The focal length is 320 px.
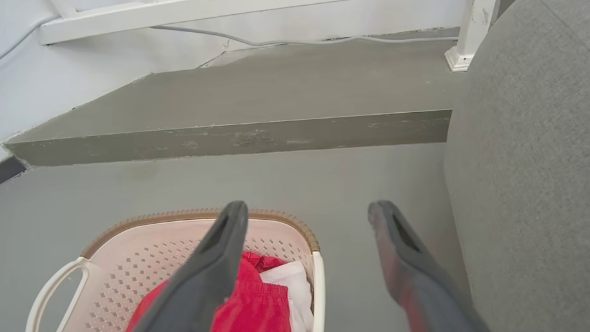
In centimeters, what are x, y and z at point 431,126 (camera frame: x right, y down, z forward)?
(24.5, -7.0, 56.5)

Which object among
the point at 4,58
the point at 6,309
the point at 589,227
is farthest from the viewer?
the point at 4,58

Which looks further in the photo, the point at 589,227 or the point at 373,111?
the point at 373,111

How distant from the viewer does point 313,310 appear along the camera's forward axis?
347 mm

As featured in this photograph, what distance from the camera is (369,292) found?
1.338 feet

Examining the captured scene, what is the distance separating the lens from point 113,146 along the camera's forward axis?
2.233 ft

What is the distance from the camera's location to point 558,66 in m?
0.20

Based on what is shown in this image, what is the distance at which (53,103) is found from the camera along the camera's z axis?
28.86 inches

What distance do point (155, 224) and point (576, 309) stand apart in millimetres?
390

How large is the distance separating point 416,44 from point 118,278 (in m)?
0.72

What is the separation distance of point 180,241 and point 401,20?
70.6cm

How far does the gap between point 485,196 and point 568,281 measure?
0.372ft

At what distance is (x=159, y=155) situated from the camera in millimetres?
683

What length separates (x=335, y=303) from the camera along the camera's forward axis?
0.41m

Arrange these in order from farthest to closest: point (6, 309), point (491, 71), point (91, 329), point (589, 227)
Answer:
1. point (6, 309)
2. point (91, 329)
3. point (491, 71)
4. point (589, 227)

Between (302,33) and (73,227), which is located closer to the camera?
(73,227)

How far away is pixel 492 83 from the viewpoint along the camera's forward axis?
27.1 cm

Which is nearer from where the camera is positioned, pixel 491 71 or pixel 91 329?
pixel 491 71

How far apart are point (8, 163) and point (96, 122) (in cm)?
24.9

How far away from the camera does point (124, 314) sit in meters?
0.40

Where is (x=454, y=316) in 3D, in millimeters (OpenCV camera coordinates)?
(34, 32, 64)

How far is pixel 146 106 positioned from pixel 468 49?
67.9 cm

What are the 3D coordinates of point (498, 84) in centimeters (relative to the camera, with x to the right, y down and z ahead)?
(17.0, -6.8, 26.2)
